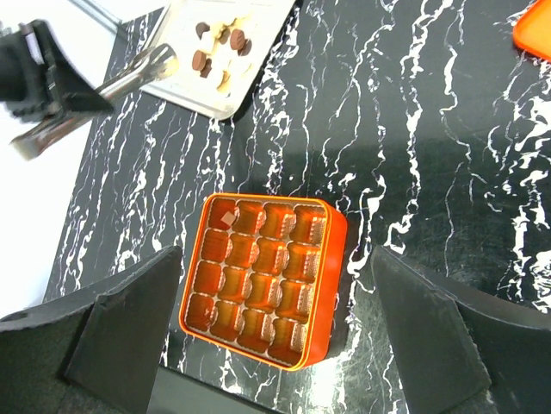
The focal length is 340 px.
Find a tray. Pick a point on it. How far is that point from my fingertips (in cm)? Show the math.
Where the fingertips would meet: pixel (274, 254), depth: about 14.9 cm
Tray: pixel (264, 275), depth: about 42.2 cm
Ahead = object depth - fingertip depth = 42.2 - 14.9 = 27.3 cm
Right of the fingertips: about -1.6 cm
Down from the fingertips: about 6.2 cm
Total distance = sqrt(ahead^2 + right^2 + down^2) = sqrt(27.3^2 + (-1.6)^2 + 6.2^2) = 28.0 cm
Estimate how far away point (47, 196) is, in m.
0.761
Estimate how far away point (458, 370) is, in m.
0.079
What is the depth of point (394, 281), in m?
0.122
